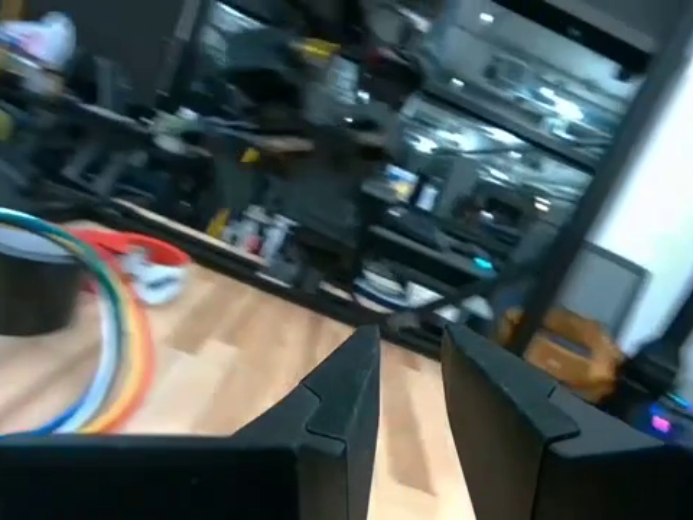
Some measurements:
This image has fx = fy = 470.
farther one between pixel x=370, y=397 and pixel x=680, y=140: pixel x=680, y=140
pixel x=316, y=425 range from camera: 6.1 cm
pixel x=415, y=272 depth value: 117.0 cm
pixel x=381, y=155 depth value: 39.2 cm
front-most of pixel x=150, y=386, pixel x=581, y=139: pixel x=150, y=386
